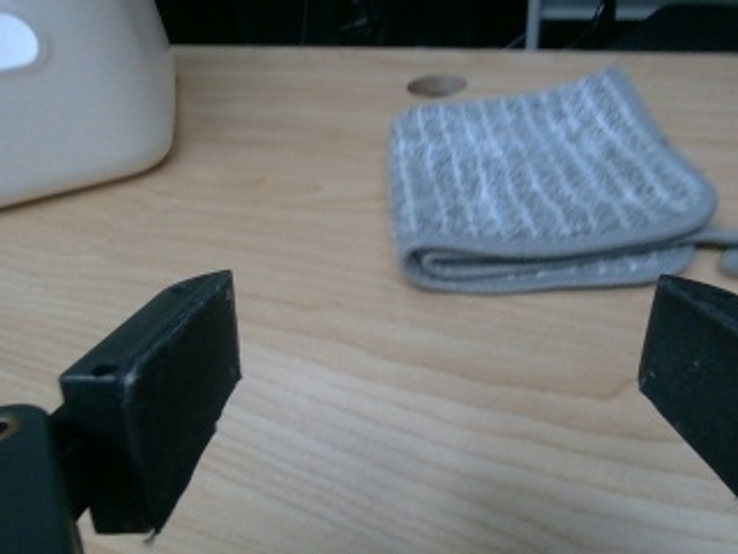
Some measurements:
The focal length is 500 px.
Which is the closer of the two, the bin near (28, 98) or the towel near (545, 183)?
the towel

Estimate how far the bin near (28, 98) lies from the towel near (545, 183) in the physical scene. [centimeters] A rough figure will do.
roughly 29 centimeters

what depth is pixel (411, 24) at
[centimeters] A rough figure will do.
roughly 193 centimeters

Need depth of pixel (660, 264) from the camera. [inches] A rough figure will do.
roughly 8 inches

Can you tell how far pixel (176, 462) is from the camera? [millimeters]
roughly 74 millimeters

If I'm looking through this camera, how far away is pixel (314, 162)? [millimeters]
roughly 336 millimeters

